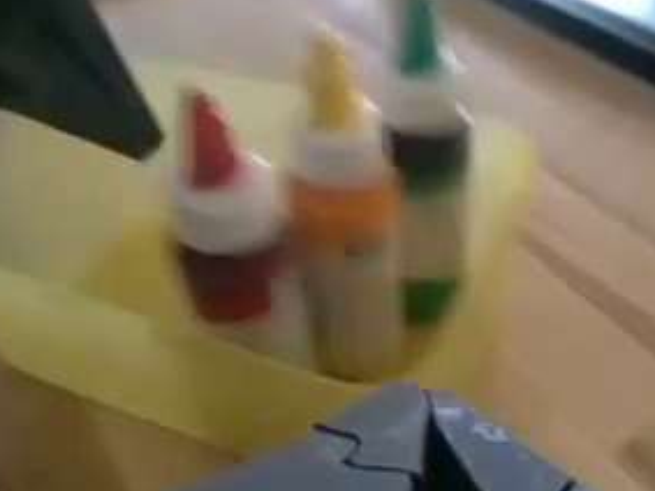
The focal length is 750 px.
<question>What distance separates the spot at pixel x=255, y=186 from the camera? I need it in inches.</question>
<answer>Approximately 8.2 inches.</answer>
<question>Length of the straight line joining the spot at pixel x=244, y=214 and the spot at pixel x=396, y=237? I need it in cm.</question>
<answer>Approximately 5.7 centimetres.</answer>
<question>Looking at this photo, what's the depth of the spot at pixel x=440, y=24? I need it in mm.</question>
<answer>Approximately 473 millimetres.</answer>
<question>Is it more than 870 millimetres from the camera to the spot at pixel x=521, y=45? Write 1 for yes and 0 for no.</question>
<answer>0</answer>
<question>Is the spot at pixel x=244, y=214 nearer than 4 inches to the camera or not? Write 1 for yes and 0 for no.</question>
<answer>0</answer>
